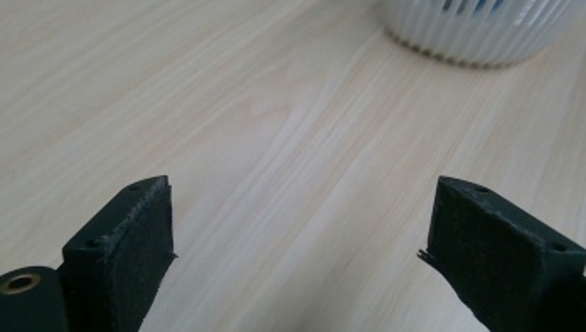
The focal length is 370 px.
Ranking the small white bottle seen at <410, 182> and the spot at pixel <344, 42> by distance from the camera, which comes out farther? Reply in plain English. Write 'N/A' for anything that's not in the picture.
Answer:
N/A
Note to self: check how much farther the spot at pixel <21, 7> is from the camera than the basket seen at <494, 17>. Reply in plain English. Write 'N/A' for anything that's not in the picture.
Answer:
In this image, the spot at pixel <21, 7> is behind the basket seen at <494, 17> by roughly 4.0 centimetres.
